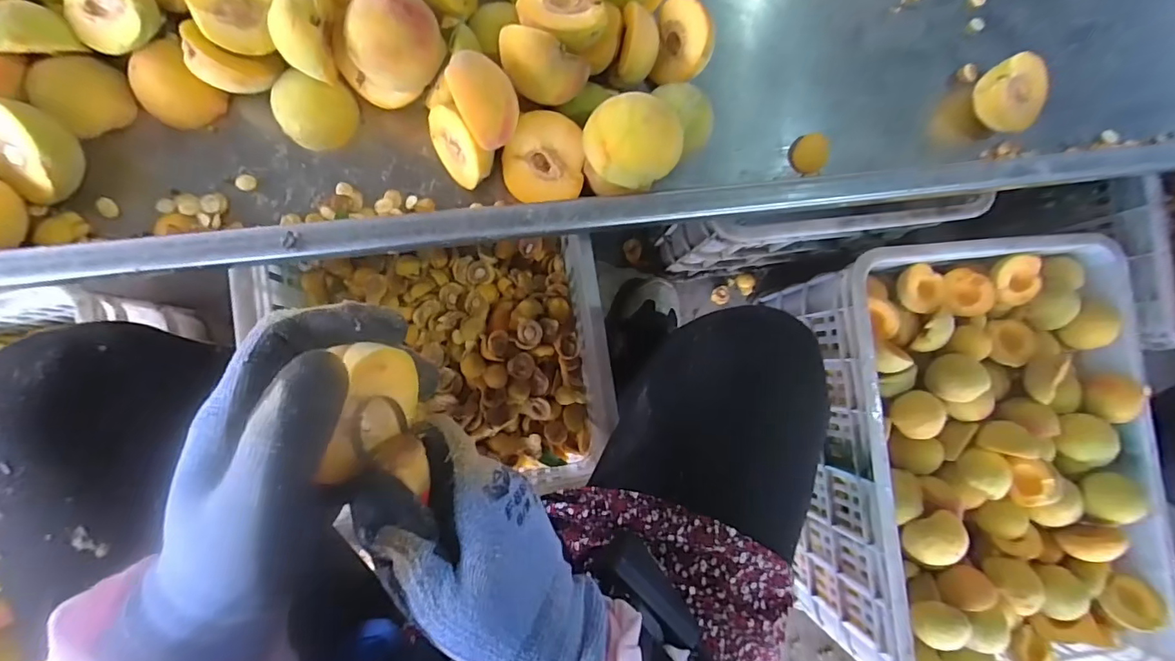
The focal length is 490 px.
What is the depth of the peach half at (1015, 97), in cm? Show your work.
Edge pixels: (1018, 53), (1018, 133)
True size ≈ 6.6 cm
Apparent size = 133 - 53 = 80 px
Distance from the camera = focal length × true size / apparent size = 490 × 6.6 / 80 = 40.4 cm
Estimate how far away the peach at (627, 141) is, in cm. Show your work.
Edge pixels: (582, 141), (684, 141)
True size ≈ 6.7 cm
Apparent size = 684 - 582 = 102 px
Distance from the camera = focal length × true size / apparent size = 490 × 6.7 / 102 = 32.2 cm
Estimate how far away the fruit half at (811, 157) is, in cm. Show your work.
Edge pixels: (786, 154), (829, 154)
True size ≈ 3.7 cm
Apparent size = 829 - 786 = 43 px
Distance from the camera = focal length × true size / apparent size = 490 × 3.7 / 43 = 42.2 cm
